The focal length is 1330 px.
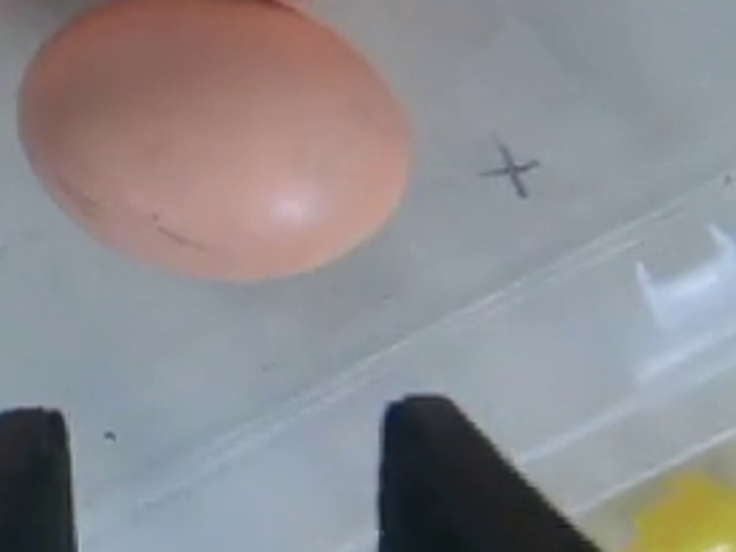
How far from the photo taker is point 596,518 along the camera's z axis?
24.5 cm

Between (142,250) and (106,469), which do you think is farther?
(106,469)

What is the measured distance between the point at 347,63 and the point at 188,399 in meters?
0.080

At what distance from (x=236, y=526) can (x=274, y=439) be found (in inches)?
0.70

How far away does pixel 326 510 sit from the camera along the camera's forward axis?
0.812ft

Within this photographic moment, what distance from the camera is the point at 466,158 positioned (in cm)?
23.3

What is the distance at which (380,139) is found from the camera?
0.189 m

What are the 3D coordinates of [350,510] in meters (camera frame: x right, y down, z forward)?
(-0.004, 0.042, 0.248)

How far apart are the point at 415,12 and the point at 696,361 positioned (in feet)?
0.253

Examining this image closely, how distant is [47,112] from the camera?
0.188 metres

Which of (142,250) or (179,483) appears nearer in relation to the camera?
(142,250)

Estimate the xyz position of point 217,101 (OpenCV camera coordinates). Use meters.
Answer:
(-0.020, -0.024, 0.180)

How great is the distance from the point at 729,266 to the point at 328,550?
86mm

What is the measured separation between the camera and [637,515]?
0.221 m

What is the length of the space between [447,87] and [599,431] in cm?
6.6

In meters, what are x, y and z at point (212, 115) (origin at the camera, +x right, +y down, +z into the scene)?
(-0.021, -0.022, 0.180)

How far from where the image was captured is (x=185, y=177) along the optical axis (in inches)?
7.13

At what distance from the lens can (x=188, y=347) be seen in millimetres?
240

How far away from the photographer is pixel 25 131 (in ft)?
0.635

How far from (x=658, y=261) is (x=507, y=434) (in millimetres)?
40
